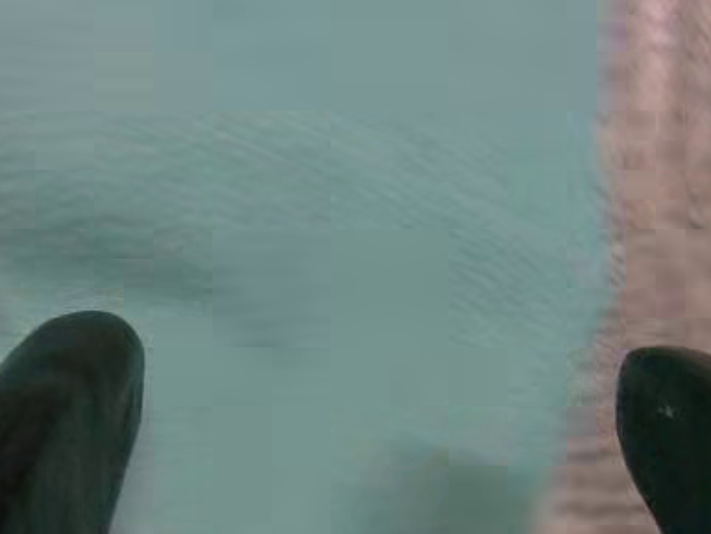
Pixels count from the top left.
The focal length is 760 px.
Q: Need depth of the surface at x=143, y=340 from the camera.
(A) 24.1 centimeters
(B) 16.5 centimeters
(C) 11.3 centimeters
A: C
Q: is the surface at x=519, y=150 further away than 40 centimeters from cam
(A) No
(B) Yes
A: A
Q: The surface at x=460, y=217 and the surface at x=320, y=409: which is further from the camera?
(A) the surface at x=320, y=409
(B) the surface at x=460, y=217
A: B
